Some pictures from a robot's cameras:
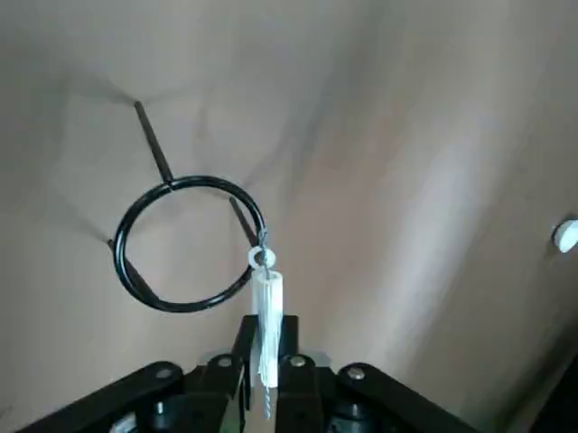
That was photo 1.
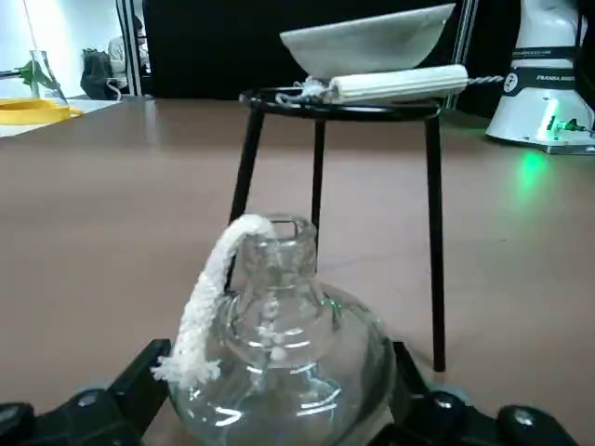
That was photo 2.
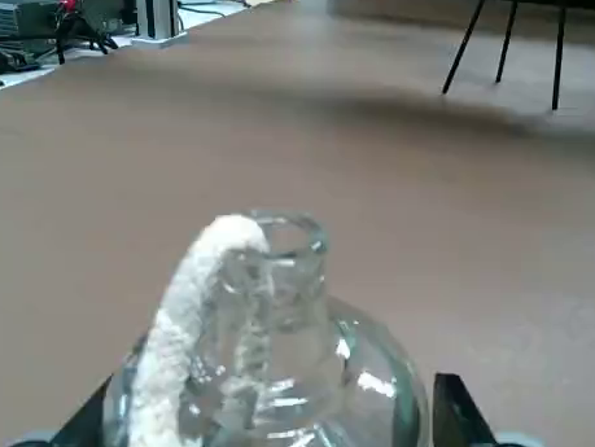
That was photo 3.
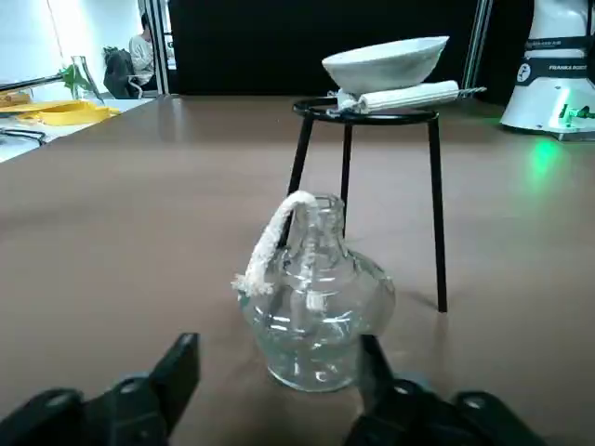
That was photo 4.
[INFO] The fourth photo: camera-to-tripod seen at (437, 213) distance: 21.4 centimeters
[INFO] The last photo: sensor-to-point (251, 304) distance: 17.9 centimeters
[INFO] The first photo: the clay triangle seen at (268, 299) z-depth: 14.8 centimeters
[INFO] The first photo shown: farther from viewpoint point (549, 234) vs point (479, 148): point (549, 234)
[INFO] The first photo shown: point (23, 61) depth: 22.3 centimeters
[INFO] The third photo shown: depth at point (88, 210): 28.7 centimeters
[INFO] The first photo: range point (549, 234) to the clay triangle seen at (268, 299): 72.1 centimeters
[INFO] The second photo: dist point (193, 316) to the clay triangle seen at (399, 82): 10.8 centimeters
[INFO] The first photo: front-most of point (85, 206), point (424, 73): point (85, 206)
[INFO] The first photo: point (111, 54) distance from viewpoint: 24.3 centimeters
